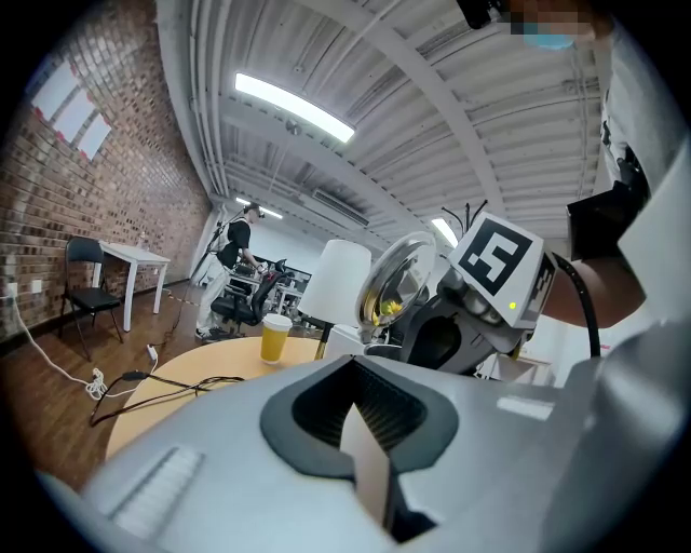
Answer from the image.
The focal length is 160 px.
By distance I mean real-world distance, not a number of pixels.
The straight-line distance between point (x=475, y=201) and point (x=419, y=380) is 322 cm.
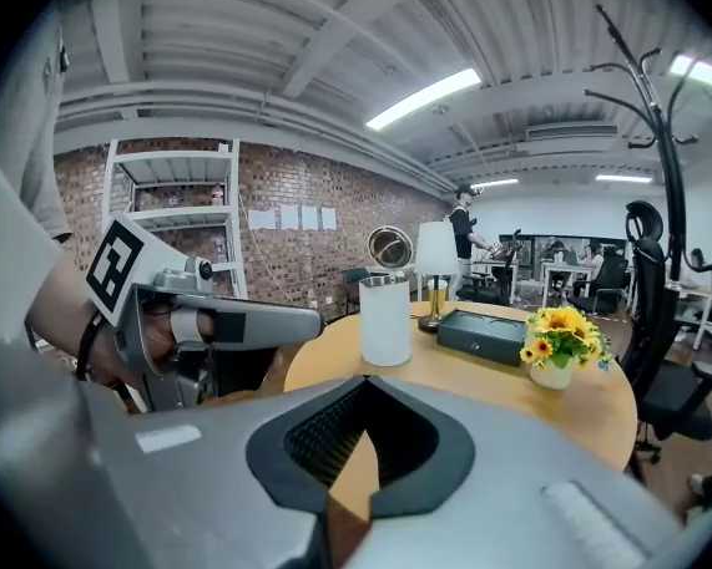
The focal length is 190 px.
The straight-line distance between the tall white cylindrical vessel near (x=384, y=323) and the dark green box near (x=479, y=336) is 26 cm.
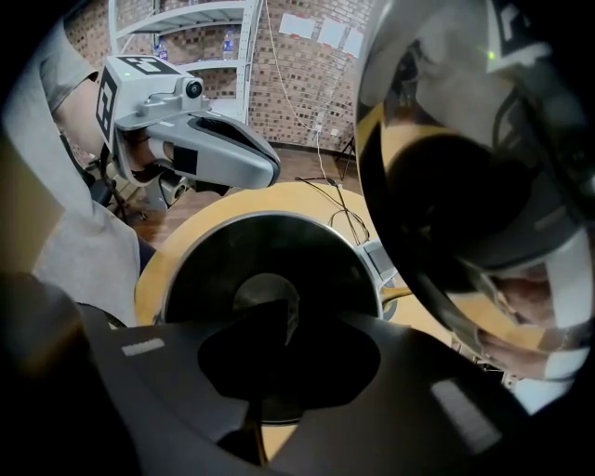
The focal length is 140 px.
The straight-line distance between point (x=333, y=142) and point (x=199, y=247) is 227 cm.
